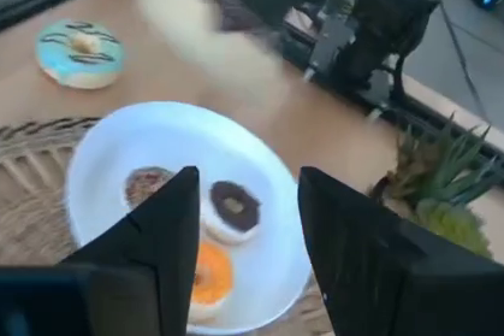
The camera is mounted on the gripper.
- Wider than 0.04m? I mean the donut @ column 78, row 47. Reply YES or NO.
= YES
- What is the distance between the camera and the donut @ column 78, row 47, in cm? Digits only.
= 36.3
